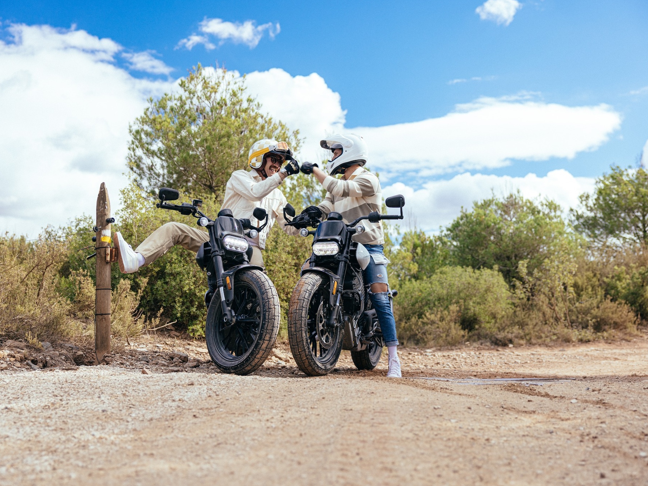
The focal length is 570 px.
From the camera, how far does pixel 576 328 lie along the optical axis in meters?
12.3

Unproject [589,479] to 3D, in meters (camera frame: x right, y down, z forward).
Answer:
(1.16, 1.03, 2.47)

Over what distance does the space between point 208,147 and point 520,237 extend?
28.6ft

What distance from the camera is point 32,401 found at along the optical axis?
13.1 feet

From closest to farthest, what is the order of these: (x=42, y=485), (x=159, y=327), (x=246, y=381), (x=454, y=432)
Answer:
(x=42, y=485) < (x=454, y=432) < (x=246, y=381) < (x=159, y=327)

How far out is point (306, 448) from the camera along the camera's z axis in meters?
2.73

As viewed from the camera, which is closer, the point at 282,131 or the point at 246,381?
the point at 246,381

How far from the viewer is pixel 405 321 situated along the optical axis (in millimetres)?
12251

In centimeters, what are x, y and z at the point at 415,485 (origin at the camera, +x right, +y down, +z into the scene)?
(37, 99, 230)

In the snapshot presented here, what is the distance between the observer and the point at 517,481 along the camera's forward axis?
94.8 inches

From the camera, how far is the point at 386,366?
743cm

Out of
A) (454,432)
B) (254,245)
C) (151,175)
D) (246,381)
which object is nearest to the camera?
(454,432)

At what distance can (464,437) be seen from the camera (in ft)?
9.78

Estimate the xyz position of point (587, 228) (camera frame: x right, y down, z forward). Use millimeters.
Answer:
(12109, -664, 25990)

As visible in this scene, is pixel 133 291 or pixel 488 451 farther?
pixel 133 291

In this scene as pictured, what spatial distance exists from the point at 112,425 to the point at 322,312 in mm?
2320

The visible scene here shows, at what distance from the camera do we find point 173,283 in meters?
8.68

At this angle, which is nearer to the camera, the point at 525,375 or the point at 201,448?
the point at 201,448

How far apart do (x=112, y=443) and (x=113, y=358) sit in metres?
3.35

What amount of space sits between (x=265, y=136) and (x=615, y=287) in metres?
9.76

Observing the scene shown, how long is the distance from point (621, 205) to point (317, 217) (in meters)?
22.3

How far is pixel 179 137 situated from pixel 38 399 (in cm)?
1219

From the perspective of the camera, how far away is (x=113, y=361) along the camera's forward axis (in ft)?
19.8
